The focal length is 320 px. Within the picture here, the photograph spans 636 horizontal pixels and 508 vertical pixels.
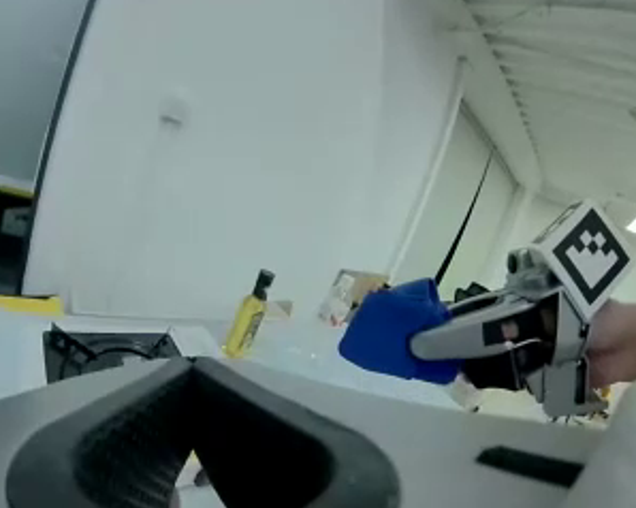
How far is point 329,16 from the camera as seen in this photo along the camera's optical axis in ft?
4.16

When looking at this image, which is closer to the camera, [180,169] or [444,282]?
[180,169]

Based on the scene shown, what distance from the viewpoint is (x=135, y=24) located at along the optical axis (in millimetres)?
743

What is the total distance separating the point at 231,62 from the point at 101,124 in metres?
0.54

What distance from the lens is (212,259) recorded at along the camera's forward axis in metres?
1.35

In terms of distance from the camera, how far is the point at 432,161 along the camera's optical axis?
2417 millimetres

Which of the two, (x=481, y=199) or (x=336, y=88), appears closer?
(x=336, y=88)

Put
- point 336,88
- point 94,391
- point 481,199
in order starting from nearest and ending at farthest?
point 94,391 → point 336,88 → point 481,199

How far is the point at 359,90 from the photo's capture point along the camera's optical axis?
5.175 ft

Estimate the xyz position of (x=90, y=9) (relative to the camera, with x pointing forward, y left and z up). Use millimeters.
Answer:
(745, 744, 889)

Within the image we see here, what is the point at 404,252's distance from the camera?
2.55 metres

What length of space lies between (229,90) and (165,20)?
0.35 metres

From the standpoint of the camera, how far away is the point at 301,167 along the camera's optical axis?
58.98 inches

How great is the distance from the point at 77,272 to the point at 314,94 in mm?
1256

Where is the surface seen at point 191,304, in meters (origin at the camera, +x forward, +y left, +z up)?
(1.377, 0.553, -0.240)

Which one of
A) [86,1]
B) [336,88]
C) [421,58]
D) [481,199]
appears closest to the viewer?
[86,1]

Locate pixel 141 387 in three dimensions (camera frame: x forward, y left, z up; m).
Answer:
(0.082, 0.048, -0.041)

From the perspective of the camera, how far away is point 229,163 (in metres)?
1.21

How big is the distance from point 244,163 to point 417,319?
1124 millimetres

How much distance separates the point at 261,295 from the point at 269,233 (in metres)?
0.88

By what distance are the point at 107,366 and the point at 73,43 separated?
4.039 ft

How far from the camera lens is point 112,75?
761 millimetres

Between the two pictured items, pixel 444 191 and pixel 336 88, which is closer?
pixel 336 88
